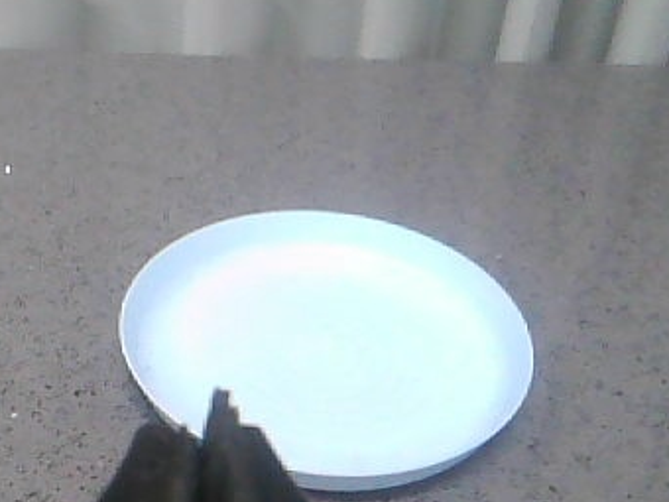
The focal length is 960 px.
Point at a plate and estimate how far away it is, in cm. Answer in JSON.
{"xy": [357, 339], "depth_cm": 46.0}
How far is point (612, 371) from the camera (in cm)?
44.3
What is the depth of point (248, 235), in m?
0.503
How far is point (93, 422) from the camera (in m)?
0.411
